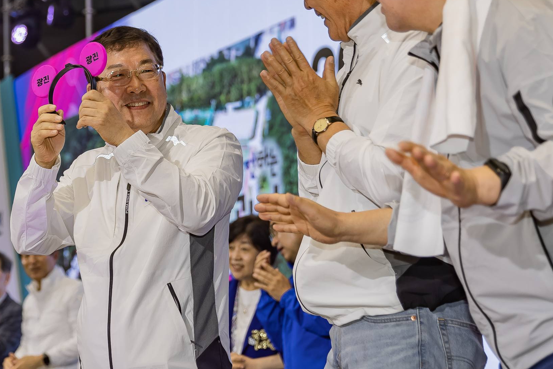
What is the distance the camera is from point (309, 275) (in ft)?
5.50

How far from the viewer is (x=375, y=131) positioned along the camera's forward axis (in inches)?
62.4

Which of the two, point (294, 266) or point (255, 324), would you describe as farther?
point (255, 324)

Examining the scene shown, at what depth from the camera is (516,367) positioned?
128cm

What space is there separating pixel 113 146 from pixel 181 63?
386 centimetres

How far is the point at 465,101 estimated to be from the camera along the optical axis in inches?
46.4

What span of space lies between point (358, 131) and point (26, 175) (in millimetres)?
1073

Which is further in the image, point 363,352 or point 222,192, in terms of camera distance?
point 222,192

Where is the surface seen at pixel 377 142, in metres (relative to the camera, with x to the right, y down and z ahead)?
(0.20, -0.08, 1.56)

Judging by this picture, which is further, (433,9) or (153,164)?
(153,164)

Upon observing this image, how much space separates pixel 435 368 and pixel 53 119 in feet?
4.05

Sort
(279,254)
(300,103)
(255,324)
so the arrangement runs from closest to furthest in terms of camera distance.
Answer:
(300,103) < (255,324) < (279,254)

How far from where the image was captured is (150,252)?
206 cm

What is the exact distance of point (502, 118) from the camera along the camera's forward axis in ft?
4.15

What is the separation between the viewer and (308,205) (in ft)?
4.75

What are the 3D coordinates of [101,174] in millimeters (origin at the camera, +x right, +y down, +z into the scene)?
(-510, -29, 2262)

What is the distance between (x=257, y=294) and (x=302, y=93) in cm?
200

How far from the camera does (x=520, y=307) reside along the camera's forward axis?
4.10 feet

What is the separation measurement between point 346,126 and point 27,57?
1424 cm

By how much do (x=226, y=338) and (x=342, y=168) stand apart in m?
0.80

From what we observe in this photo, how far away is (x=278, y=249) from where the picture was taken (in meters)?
3.98

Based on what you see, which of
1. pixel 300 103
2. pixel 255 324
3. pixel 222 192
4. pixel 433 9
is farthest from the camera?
pixel 255 324

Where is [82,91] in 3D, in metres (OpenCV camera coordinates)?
(-1.59, -0.76, 6.35)
